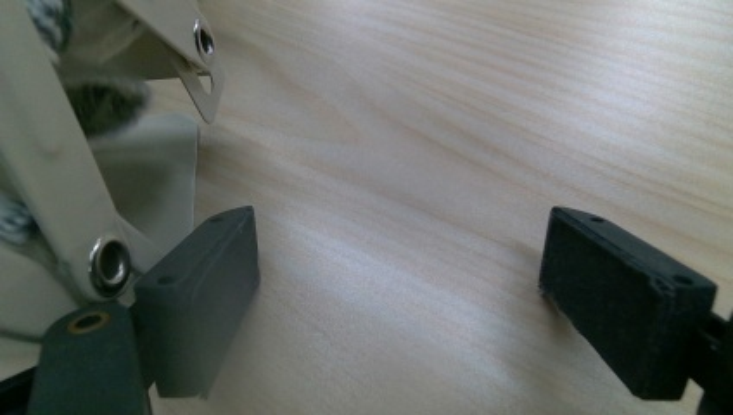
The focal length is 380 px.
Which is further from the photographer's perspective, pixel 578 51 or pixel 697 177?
pixel 578 51

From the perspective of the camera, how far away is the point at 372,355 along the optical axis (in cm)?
9.7

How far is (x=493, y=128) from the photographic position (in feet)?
0.434

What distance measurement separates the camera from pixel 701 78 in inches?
5.65

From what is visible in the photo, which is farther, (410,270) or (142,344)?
(410,270)

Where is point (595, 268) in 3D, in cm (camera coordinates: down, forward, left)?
(1.2, 7.5, -4.6)

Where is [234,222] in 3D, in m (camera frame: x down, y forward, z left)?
(0.003, 0.079, 0.028)

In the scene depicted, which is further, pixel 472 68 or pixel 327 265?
pixel 472 68

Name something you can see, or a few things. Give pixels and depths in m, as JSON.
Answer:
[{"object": "riveted grey panel", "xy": [54, 173], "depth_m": 0.044}]

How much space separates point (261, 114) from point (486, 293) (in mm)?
97

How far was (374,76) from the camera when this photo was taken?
14.5cm

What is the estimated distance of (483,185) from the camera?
121mm

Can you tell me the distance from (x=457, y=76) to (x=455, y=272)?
7.9 cm

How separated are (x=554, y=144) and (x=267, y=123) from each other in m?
0.100

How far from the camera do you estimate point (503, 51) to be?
15.2 cm

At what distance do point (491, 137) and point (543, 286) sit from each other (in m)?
0.054

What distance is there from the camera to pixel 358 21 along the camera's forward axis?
0.161 metres

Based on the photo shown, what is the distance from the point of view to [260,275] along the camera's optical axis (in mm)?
106
